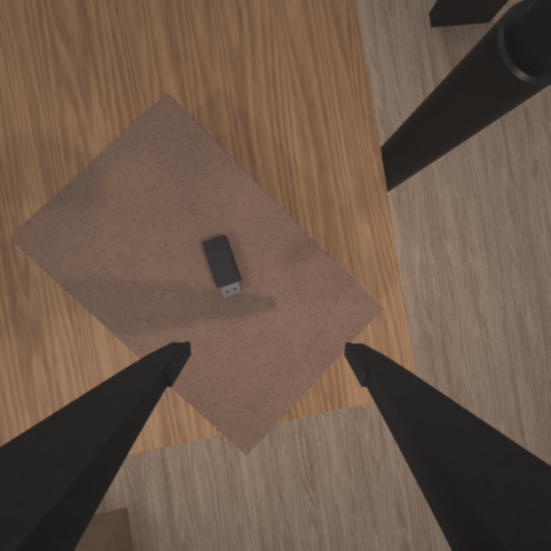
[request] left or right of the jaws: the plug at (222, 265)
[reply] left
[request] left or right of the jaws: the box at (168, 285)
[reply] left
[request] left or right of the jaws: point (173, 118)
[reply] left
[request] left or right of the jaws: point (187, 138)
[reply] left
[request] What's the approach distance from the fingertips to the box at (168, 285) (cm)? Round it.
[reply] 6 cm
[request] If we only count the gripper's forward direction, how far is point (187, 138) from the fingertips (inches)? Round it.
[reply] 4 in
